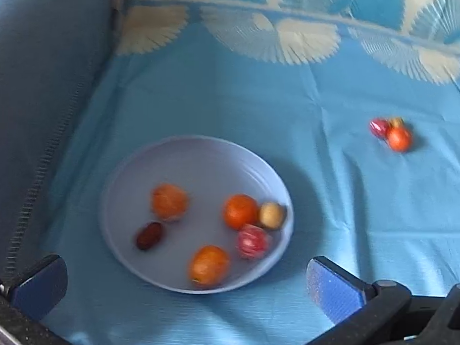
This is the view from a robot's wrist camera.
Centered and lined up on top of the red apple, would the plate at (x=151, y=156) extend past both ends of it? yes
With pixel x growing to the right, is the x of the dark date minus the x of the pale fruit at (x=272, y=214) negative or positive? negative
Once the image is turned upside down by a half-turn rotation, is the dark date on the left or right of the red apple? right
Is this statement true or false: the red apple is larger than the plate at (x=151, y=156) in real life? false
